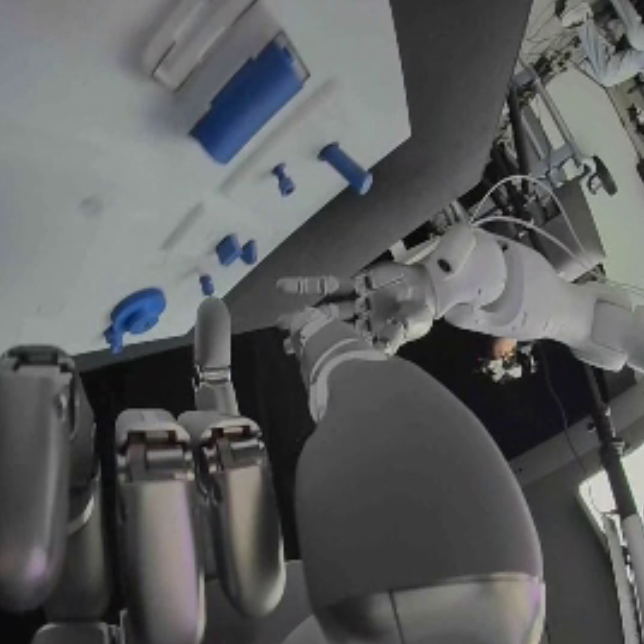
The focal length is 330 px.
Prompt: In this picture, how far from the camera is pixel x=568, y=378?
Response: About 235.2 cm.

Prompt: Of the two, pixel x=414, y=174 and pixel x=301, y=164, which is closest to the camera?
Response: Pixel x=301, y=164.

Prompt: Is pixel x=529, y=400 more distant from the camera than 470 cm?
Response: Nope.

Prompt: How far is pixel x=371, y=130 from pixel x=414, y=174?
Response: About 20.5 cm.

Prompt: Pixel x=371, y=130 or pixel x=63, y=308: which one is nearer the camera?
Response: Pixel x=63, y=308.

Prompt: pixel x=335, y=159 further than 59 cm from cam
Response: Nope.

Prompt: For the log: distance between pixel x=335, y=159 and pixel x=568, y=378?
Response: About 302.2 cm.

